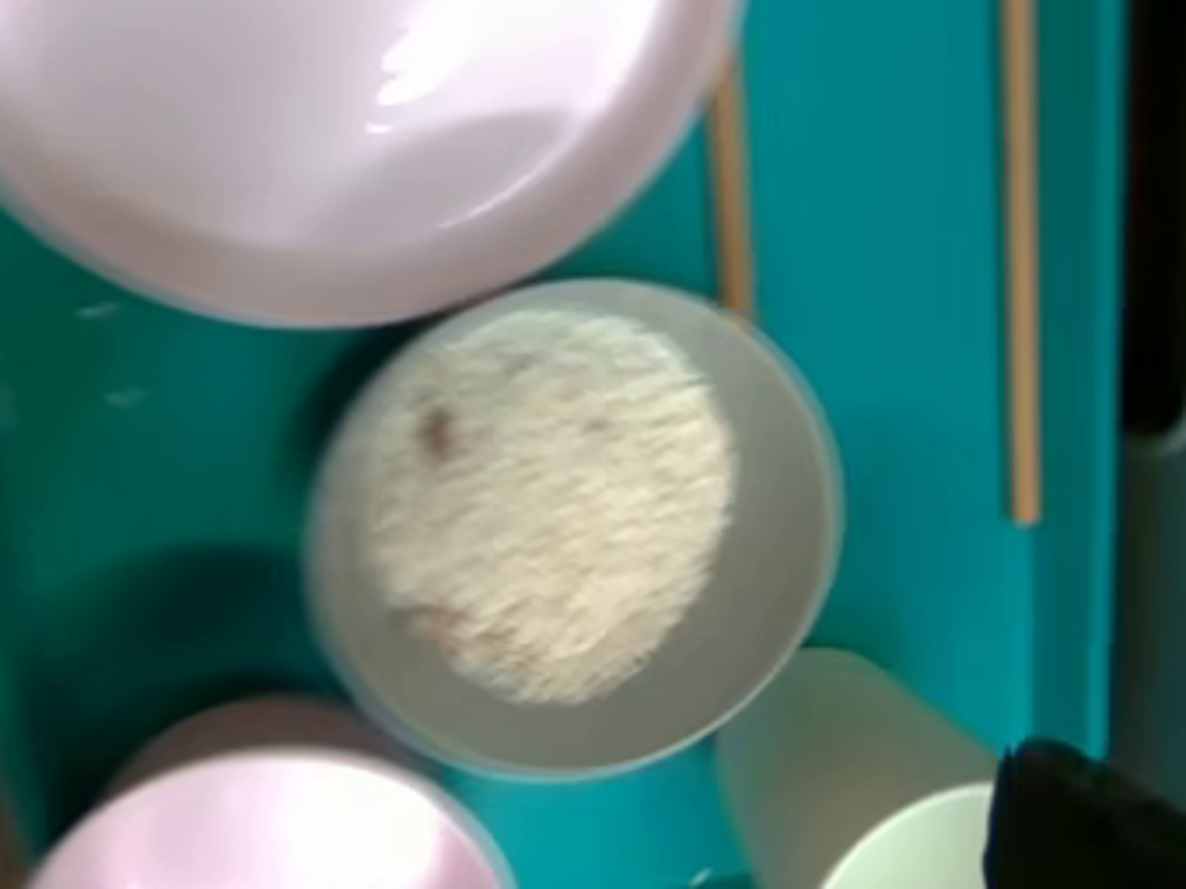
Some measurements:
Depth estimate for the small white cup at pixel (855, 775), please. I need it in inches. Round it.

10in

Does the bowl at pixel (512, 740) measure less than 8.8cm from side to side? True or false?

false

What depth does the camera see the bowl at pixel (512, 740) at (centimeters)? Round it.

28cm

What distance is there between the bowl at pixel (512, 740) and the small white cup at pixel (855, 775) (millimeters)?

82mm

